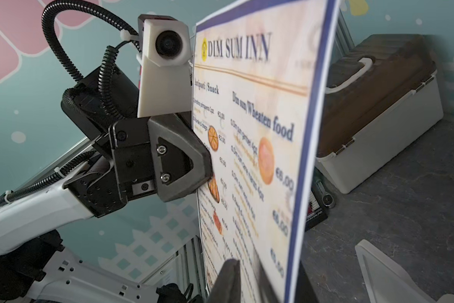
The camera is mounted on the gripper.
(1) Quick sanity check: is the menu @ (263, 42) closer than 190 mm to the end effector tips? Reply YES or NO.
Solution: YES
